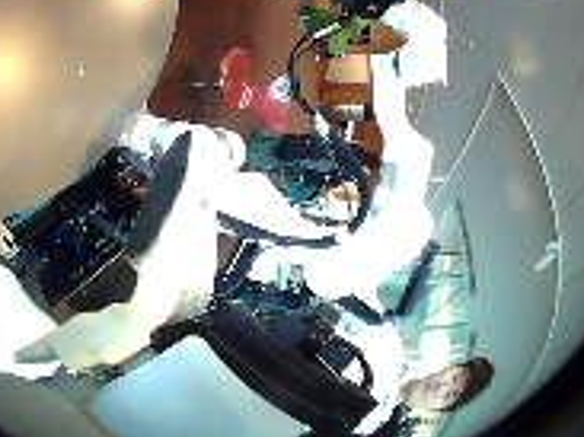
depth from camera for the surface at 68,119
~0.299 metres
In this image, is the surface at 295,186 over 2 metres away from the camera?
Yes
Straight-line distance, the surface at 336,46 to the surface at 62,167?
~2.224 metres
